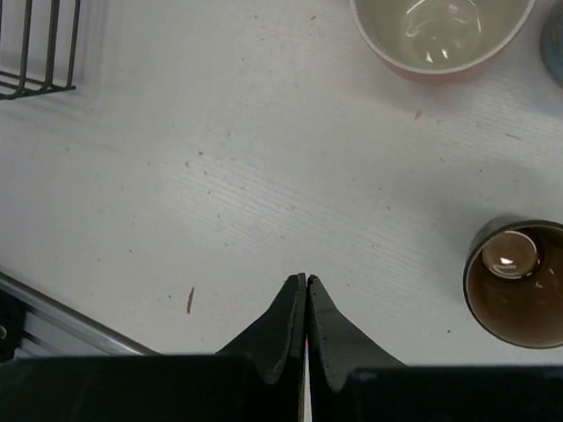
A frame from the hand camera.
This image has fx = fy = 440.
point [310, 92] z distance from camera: 31.7cm.
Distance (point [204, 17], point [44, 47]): 15.7cm.
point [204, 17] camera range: 33.6cm.
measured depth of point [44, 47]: 39.2cm.
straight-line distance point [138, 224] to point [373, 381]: 37.7cm.
